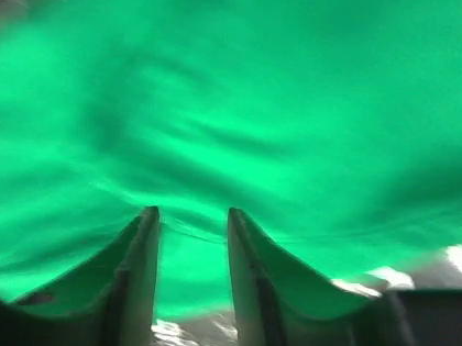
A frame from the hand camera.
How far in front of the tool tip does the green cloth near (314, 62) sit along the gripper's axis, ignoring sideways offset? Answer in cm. 5.9 cm
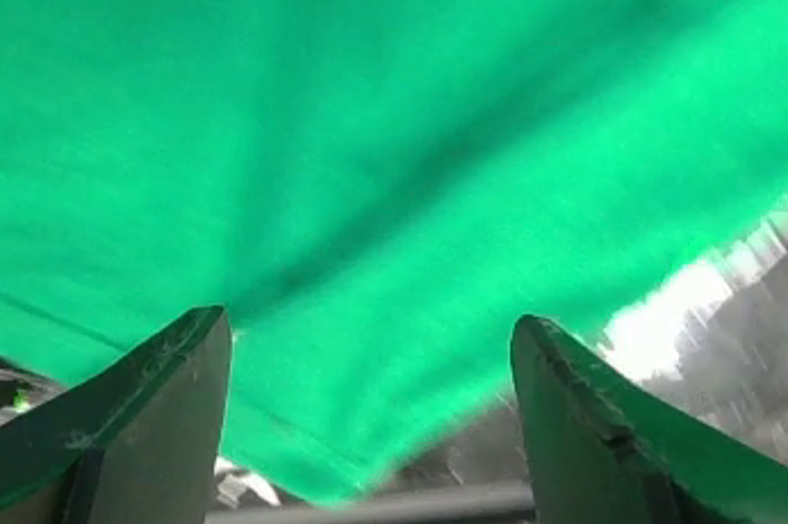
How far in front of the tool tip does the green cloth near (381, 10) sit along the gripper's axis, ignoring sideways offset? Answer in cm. 6.7 cm
